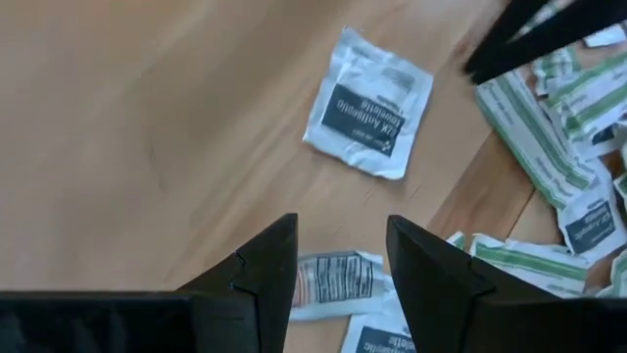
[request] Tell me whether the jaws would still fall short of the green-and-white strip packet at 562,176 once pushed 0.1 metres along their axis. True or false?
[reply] false
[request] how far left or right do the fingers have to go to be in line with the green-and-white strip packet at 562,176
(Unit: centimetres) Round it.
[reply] right: 13 centimetres
